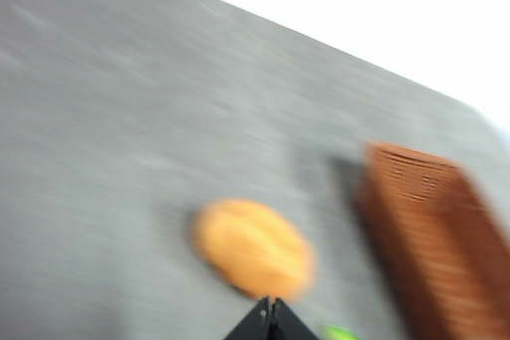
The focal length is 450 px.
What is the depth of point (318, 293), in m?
0.385
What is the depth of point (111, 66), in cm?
44.6
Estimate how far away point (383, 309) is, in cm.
41.5
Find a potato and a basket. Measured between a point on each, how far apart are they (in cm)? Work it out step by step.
Potato: at (254, 248), depth ≈ 31.7 cm
Basket: at (451, 272), depth ≈ 51.4 cm
Difference across the image ≈ 22.1 cm
Depth difference = 51.4 - 31.7 = 19.7 cm
Total distance = √(difference across the image² + depth difference²) = √(22.1² + 19.7²) = 29.6 cm
